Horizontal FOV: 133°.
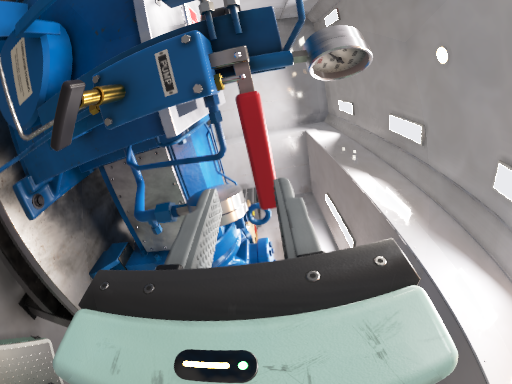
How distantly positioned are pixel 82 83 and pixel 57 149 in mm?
48

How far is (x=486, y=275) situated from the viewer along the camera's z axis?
0.715 m

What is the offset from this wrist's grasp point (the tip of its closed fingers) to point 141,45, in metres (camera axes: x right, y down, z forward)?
(-0.119, -0.163, 0.029)

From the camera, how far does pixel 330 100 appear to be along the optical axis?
4030 millimetres

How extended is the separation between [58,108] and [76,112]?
0.016m

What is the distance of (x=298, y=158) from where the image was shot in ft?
14.072

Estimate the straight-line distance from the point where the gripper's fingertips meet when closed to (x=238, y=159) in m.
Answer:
4.202

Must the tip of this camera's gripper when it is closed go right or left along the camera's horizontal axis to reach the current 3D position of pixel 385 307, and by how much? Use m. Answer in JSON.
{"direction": "right", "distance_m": 0.037}

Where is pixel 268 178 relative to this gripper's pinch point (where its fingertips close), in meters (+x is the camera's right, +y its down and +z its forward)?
(0.019, -0.016, 0.069)

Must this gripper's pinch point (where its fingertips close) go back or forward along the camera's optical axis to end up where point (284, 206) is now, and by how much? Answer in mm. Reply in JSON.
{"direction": "back", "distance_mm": 38}

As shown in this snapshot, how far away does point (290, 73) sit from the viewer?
3998 millimetres

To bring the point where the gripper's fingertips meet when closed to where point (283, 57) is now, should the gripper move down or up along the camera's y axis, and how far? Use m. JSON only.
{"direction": "up", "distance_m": 0.128}

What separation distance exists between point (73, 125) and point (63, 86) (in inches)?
1.29

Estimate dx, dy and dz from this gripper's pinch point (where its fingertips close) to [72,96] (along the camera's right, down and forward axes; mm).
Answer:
(-109, -63, -57)

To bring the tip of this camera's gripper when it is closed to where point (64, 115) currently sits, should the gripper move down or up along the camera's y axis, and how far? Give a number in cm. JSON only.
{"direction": "up", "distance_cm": 5.2}

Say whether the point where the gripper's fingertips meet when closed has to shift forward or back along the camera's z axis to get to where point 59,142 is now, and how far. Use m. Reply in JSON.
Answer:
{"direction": "back", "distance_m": 0.047}

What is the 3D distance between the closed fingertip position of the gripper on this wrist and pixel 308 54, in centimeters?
14.3

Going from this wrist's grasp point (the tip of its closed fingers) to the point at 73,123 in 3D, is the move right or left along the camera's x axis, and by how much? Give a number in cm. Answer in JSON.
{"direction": "left", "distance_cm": 12.1}

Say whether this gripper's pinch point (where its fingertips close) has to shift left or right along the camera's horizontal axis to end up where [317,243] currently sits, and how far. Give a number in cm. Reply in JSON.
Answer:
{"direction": "right", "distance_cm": 3.1}

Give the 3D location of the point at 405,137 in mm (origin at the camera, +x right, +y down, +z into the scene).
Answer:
(1515, -552, 1839)
